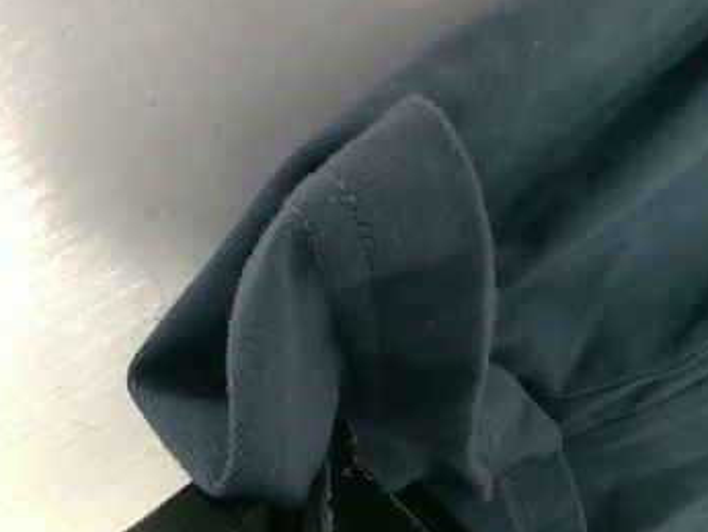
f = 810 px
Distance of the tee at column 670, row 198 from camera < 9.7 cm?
No.

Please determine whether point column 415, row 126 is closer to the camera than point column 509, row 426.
Yes.

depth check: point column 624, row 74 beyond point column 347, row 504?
Yes.

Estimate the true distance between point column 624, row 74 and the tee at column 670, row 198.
3.5 cm.

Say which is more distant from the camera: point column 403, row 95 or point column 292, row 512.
Point column 403, row 95.

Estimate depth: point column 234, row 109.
14.4 cm.

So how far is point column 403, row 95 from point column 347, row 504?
7.8 cm.

